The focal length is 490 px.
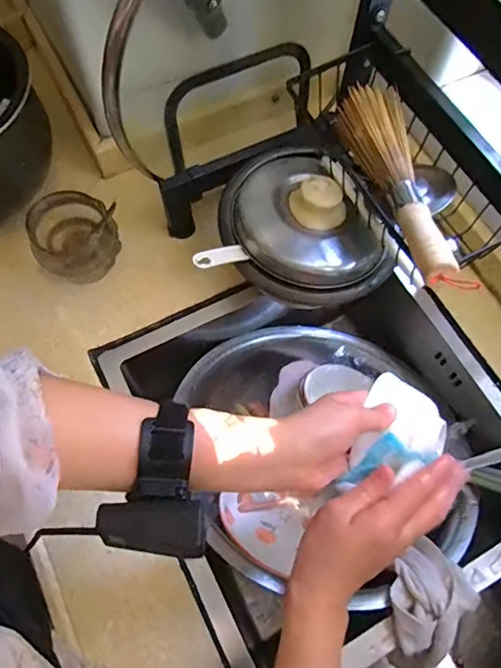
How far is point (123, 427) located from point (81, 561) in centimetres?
22.6

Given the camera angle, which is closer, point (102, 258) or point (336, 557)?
point (336, 557)

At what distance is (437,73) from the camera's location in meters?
0.56

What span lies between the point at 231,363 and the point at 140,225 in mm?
215

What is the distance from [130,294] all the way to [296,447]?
12.81 inches

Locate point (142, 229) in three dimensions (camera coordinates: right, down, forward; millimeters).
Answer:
(-137, -132, 622)

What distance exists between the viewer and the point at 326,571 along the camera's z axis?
0.36 meters

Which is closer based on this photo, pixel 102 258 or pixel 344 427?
pixel 344 427

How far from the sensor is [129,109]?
0.61m

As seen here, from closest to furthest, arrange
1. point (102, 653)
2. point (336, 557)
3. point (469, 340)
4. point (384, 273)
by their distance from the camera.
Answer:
point (336, 557) → point (102, 653) → point (384, 273) → point (469, 340)

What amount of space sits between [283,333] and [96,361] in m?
0.26

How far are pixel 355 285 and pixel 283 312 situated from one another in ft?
0.74

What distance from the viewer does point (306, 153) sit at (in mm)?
570

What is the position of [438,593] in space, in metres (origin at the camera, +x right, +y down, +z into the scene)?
(0.180, 0.248, 0.466)

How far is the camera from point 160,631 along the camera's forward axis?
454 mm

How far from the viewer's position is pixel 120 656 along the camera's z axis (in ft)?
1.46

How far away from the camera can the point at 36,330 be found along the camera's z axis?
568 millimetres

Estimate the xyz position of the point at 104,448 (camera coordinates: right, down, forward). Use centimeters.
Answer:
(-9.7, 7.6, 32.3)

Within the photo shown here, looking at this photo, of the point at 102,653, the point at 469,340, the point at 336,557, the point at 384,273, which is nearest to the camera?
the point at 336,557

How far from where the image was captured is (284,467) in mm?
363

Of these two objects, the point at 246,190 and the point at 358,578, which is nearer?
the point at 358,578

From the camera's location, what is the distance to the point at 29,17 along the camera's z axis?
0.69 meters

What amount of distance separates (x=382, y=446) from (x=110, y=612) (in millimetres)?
300
